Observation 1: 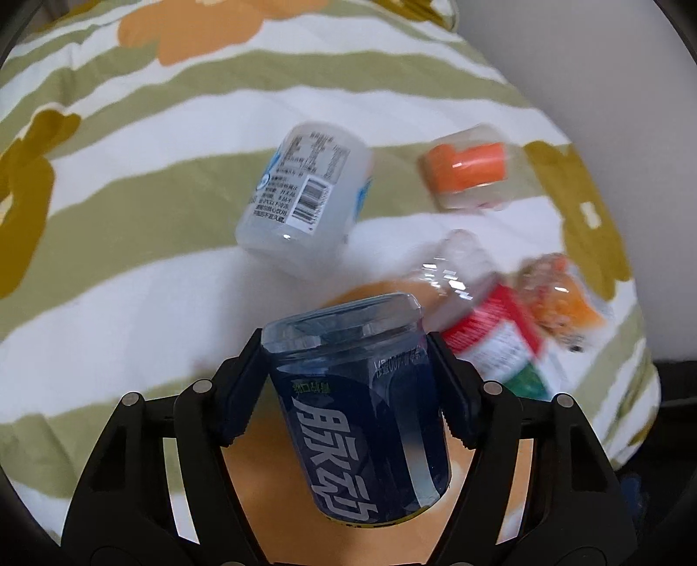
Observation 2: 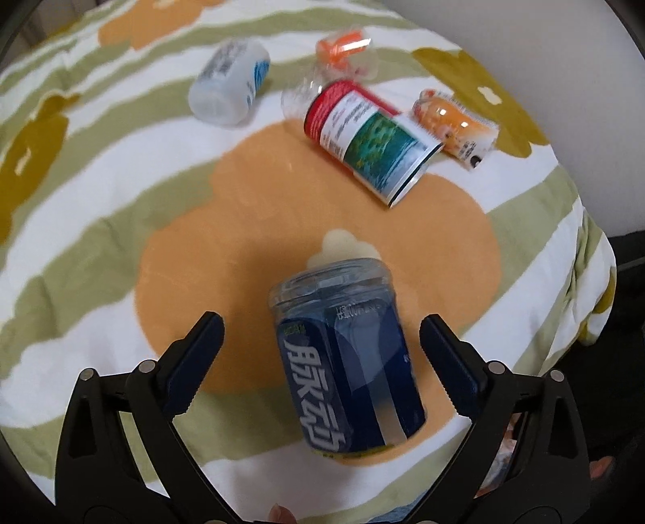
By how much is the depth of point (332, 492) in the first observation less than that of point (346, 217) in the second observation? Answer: 113 millimeters
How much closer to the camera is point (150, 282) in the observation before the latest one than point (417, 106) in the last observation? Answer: 73 millimeters
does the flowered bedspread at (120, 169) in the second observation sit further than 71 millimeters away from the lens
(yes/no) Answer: Yes
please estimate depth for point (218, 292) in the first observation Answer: 148 millimeters
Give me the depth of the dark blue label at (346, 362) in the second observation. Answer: 88 millimeters
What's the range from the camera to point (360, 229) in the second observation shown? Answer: 183 millimeters
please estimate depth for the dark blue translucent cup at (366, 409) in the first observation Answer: 73 millimeters
